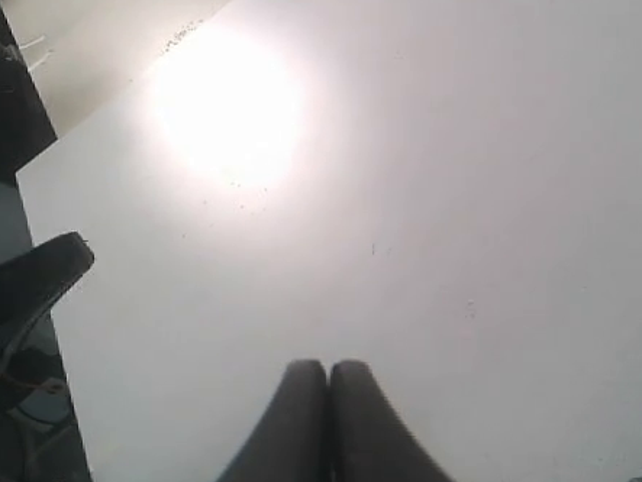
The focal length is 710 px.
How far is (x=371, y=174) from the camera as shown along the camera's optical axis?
0.656 meters

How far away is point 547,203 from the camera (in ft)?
1.788

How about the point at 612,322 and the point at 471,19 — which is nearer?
the point at 612,322

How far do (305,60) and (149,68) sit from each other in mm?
296

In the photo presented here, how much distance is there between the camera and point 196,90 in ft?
2.972

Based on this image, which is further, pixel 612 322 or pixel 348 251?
pixel 348 251

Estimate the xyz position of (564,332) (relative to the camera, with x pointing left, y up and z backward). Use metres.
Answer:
(-0.160, -0.060, -0.475)

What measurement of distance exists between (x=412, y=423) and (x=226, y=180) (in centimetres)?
36.5

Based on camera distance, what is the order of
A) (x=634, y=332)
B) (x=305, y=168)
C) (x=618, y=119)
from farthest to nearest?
(x=305, y=168)
(x=618, y=119)
(x=634, y=332)

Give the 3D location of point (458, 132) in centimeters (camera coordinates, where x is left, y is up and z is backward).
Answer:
(-12.3, 9.7, -63.7)

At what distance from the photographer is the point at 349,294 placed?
57.8cm

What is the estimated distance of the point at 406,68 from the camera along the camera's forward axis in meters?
0.732

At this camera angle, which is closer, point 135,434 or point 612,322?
point 612,322

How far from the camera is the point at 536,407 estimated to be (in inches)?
17.81

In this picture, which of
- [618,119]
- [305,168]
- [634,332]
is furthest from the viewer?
[305,168]

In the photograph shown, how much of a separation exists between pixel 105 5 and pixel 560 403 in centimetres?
112.0

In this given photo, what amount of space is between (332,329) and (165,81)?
53.2cm

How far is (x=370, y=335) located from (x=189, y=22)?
2.270 ft

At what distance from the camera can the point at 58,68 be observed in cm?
120.1

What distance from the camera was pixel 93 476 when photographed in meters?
0.585

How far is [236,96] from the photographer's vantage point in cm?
85.0

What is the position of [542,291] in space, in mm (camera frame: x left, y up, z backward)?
(-154, -35, -500)

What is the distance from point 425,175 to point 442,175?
17 mm
